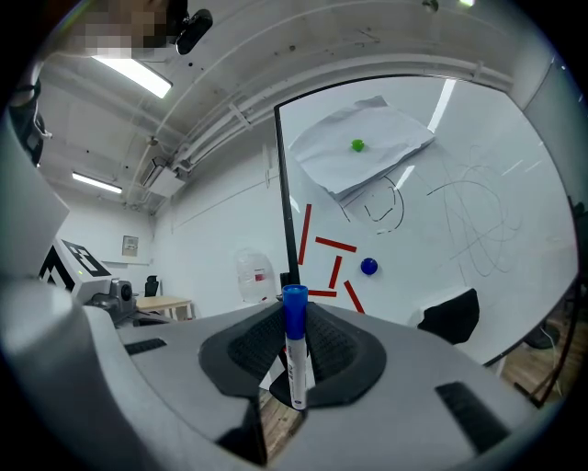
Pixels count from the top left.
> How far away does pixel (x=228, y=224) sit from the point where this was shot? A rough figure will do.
1.69m, roughly.
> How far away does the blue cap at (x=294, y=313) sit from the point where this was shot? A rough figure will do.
0.10m, roughly.
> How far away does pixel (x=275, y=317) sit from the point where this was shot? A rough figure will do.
0.09m, roughly.
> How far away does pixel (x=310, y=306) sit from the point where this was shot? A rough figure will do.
0.10m, roughly.
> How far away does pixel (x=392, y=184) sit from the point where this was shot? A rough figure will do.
0.23m, roughly.
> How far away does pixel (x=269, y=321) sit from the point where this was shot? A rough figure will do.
0.08m, roughly.
